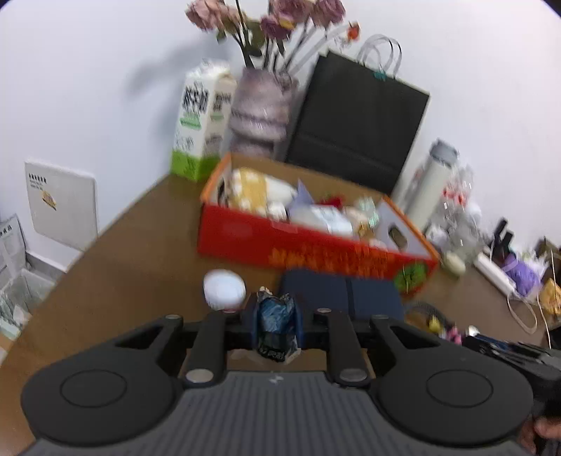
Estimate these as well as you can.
measured depth of the surface at (135,155) (mm): 657
milk carton in frame: yes
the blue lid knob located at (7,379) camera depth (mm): can't see any blue lid knob
closest between the surface at (91,271) and the surface at (213,326): surface at (213,326)
range to the red cardboard box located at (298,246) (mm): 295
black paper bag (x, y): (354,123)
